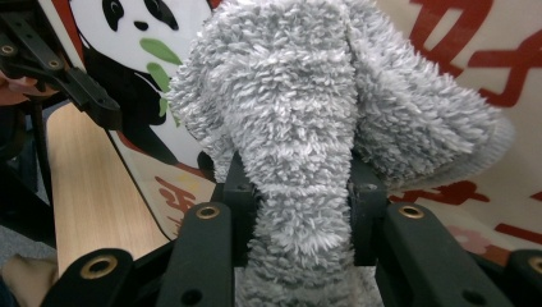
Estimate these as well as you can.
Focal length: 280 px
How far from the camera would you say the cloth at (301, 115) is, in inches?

Around 3.0 inches.

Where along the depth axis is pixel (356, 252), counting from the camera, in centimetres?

Around 7.8 centimetres.

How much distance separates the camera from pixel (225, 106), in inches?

Around 3.3 inches.

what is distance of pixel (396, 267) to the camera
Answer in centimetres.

Around 6.5 centimetres.

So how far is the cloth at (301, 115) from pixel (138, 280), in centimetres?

Around 5.7 centimetres.

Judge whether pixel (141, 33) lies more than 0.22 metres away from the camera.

No.

